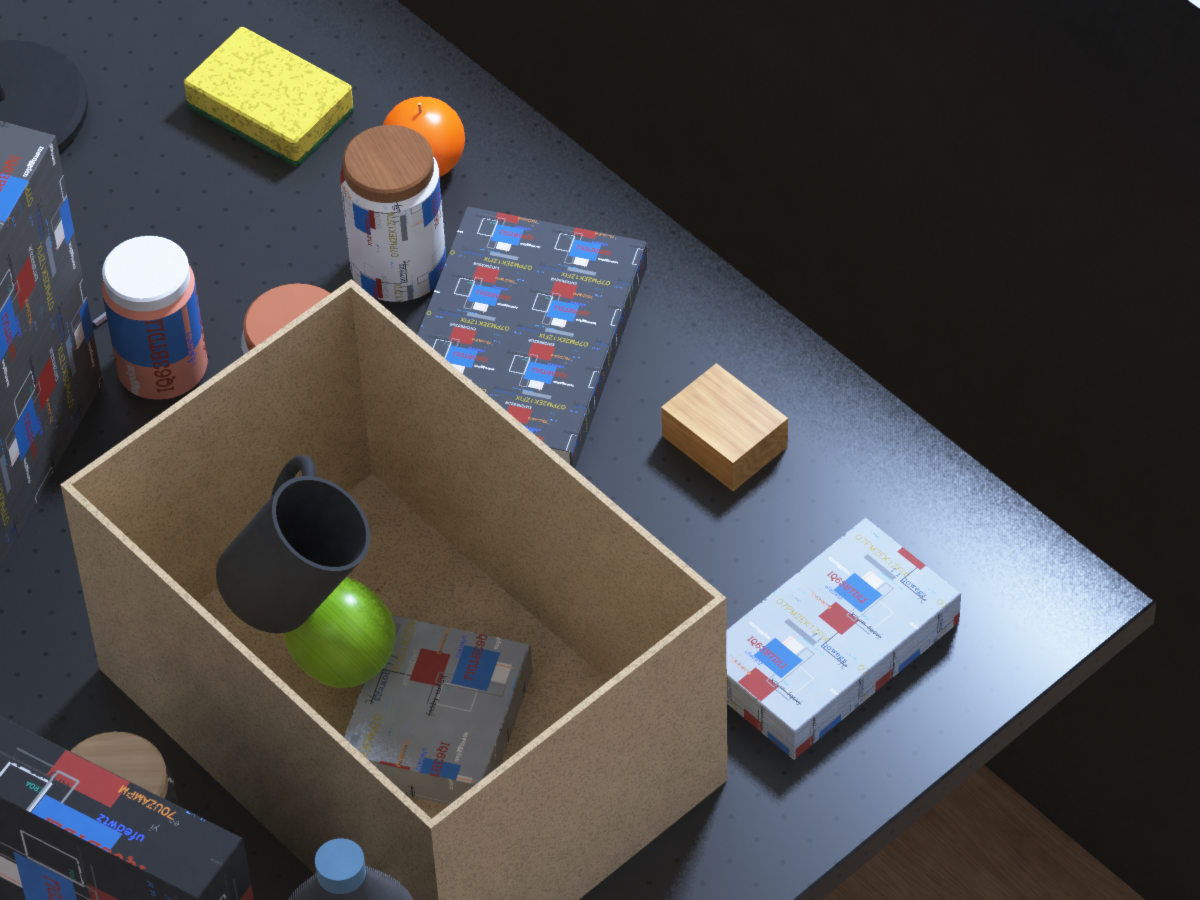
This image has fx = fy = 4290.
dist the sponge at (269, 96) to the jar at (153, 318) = 0.3m.
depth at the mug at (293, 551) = 2.9m.
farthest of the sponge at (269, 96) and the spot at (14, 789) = The sponge at (269, 96).
